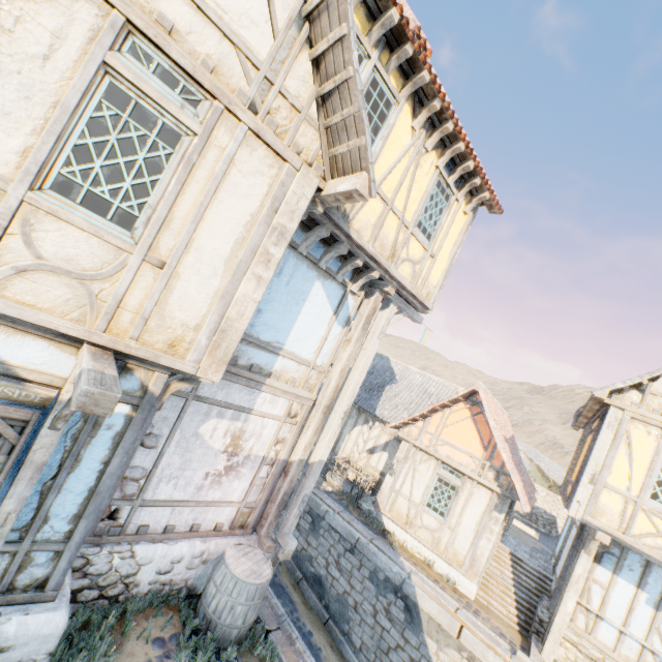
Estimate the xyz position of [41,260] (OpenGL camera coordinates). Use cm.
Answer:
(-265, 65, -304)

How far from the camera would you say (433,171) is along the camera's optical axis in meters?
6.80

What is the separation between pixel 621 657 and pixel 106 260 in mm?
14581

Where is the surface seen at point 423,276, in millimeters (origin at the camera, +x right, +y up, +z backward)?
(2082, 1221, -7445)

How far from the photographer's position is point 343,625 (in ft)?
34.3

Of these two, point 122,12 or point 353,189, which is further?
point 353,189

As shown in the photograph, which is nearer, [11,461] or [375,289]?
[11,461]

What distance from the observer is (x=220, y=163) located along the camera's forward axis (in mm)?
3699

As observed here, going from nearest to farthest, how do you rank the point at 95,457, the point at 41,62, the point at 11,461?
the point at 41,62 < the point at 11,461 < the point at 95,457

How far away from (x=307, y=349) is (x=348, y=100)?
4110 millimetres

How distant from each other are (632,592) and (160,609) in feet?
38.6

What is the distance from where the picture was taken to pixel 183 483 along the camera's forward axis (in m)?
5.57

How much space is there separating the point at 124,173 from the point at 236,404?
3847 mm

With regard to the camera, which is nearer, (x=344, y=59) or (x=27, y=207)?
(x=27, y=207)

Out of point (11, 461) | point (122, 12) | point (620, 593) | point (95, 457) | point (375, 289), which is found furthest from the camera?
point (620, 593)

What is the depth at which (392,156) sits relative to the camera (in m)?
5.98

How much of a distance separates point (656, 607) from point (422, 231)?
1153 centimetres

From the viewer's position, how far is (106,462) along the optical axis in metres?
3.88

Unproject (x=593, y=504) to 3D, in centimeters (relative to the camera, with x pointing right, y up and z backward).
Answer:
(659, -435, -831)

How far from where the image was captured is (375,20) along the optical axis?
16.5 ft

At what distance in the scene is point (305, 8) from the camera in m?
4.04

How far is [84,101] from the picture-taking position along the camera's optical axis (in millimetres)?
2979

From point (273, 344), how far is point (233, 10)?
4484 millimetres
